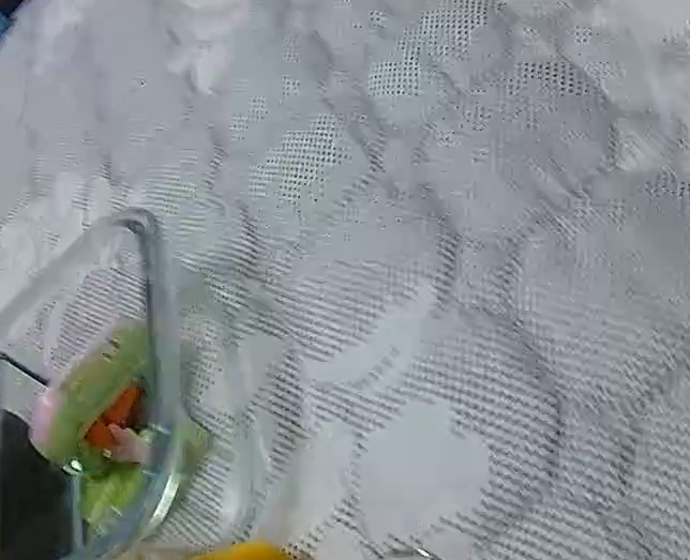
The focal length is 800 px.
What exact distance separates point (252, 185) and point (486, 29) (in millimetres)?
121

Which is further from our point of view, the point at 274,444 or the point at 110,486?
the point at 110,486

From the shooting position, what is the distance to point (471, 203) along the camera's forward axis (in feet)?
0.86

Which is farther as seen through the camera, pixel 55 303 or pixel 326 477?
pixel 55 303

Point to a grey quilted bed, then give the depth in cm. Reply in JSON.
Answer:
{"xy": [657, 115], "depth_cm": 23.4}

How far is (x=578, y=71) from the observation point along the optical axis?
0.26 m

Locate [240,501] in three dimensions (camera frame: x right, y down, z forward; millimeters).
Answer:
(-35, 74, 261)

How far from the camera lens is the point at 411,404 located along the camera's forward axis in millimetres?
236

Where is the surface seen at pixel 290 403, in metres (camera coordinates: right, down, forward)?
(-0.018, 0.042, 0.269)

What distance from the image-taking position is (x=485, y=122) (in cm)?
27.8

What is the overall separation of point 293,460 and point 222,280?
0.328 ft

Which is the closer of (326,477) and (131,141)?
(326,477)

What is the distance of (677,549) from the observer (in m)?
0.17

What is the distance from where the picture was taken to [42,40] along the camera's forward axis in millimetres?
699

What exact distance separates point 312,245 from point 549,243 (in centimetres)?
10.0

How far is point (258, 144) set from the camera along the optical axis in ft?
1.19

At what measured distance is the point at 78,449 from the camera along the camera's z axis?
0.28 metres

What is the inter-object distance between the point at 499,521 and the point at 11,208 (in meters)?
0.44
